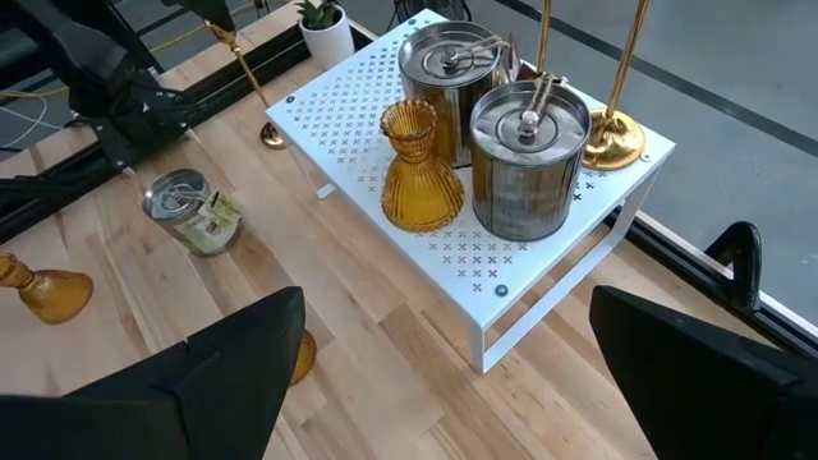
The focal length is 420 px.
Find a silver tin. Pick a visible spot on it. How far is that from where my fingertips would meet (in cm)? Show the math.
Where the fingertips would meet: at (455, 302), depth ≈ 10.9 cm
Silver tin: at (524, 168), depth ≈ 24.9 cm
Forward = object depth - fingertip depth = 24.9 - 10.9 = 14.0 cm
Right of the fingertips ≈ 5.5 cm
Down from the fingertips ≈ -5.6 cm
Total distance = √(forward² + right² + down²) = √(14.0² + 5.5² + (-5.6)²) = 16.1 cm
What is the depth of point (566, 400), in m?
0.394
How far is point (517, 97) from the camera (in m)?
0.278
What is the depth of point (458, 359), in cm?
42.9
